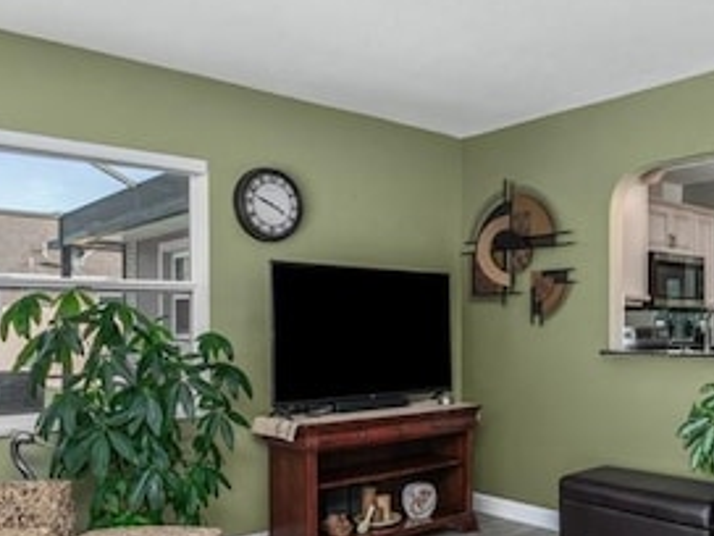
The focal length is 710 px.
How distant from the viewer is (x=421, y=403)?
170 inches

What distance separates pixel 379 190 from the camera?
15.3 feet

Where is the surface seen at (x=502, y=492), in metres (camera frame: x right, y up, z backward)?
(1.00, -1.52, -4.57)

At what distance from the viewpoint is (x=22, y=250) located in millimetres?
3616

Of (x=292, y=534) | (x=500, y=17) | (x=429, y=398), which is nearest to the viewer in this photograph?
(x=500, y=17)

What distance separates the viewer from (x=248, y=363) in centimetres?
411

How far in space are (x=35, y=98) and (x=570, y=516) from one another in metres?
3.33

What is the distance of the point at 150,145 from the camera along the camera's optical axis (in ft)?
12.8

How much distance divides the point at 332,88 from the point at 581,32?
1.50 metres

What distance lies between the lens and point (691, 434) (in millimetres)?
3006

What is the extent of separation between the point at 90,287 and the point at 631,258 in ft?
9.99

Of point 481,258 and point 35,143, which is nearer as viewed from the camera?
point 35,143

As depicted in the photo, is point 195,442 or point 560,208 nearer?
point 195,442

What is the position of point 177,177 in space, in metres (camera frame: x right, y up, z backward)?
(-0.93, 0.47, -4.03)

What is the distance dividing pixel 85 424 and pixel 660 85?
3366 mm

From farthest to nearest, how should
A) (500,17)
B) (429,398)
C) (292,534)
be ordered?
(429,398) → (292,534) → (500,17)

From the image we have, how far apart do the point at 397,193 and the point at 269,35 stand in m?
1.58

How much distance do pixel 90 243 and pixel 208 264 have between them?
0.57 m

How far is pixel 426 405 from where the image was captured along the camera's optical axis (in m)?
4.24

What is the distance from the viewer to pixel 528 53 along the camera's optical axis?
350cm

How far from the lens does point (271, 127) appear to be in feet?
14.0

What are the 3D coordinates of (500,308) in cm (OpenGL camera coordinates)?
(100, -29, -473)

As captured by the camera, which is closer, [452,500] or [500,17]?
[500,17]
